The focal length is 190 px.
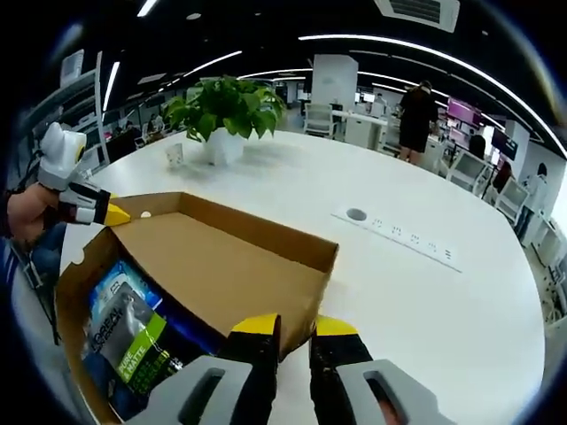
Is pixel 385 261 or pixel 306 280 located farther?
pixel 385 261

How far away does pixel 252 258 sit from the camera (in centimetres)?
22.5

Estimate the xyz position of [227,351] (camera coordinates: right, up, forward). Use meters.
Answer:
(-0.027, -0.052, 0.062)

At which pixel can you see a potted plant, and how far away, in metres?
(226, 111), 0.413 metres

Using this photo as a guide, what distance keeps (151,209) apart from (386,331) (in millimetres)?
401

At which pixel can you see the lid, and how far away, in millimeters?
[221, 266], 192 millimeters

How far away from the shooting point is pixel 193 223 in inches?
11.05

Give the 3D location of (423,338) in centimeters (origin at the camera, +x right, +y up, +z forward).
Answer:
(16.8, -14.3, 16.5)

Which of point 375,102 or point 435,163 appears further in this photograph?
point 375,102

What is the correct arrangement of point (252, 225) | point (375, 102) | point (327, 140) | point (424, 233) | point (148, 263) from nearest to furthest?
1. point (148, 263)
2. point (252, 225)
3. point (424, 233)
4. point (327, 140)
5. point (375, 102)

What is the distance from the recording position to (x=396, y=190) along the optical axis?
1.542 feet

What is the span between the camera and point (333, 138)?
9.608ft

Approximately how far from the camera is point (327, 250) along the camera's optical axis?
22.5 centimetres

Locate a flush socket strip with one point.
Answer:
(399, 235)

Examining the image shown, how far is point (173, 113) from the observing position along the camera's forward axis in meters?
0.40

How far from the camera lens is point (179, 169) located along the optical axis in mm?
554

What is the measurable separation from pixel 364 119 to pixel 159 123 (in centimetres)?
511.3

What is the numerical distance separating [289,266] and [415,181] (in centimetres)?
58.5

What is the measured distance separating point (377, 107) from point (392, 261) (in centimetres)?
544.2

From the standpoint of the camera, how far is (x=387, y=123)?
225.2 centimetres
